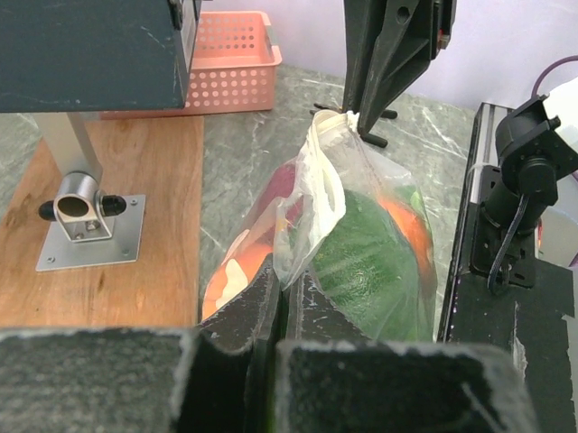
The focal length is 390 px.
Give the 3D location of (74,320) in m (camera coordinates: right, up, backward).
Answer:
(-0.200, -0.098, -0.372)

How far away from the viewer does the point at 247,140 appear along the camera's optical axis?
586 mm

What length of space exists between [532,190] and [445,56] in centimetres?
35.4

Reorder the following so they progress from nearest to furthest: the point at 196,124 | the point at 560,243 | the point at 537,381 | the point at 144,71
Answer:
the point at 144,71 → the point at 537,381 → the point at 560,243 → the point at 196,124

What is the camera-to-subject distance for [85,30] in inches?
4.75

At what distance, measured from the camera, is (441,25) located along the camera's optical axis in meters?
0.264

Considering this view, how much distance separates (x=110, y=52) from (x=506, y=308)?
1.379 feet

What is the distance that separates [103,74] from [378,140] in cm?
49.7

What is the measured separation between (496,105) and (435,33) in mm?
493

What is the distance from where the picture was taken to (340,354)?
3.3cm

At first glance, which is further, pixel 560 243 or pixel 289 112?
pixel 289 112

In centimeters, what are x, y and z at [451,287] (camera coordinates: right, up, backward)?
(17.9, -7.8, -42.0)

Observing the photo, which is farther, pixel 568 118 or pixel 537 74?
pixel 537 74

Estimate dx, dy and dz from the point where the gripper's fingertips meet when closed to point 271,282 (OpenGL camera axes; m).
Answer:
(-0.007, 0.000, 0.039)

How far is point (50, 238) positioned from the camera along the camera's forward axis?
1.422ft

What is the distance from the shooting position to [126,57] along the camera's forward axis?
128mm

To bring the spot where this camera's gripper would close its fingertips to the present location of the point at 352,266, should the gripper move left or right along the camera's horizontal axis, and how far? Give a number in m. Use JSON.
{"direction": "right", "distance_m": 0.026}

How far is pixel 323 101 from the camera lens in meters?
0.664

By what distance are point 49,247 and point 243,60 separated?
1.600ft

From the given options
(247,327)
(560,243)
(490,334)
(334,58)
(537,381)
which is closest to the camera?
(247,327)

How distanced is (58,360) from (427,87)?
29.56 inches

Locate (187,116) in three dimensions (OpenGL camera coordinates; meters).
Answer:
(-0.154, 0.152, -0.605)

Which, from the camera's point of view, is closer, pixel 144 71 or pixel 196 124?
pixel 144 71

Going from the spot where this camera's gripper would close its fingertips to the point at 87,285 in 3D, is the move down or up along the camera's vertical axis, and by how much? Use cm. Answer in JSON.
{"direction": "down", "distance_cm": 5.1}

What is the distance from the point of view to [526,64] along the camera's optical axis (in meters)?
0.608

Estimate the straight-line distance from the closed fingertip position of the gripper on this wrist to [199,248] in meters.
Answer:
0.304

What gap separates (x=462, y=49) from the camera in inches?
24.65
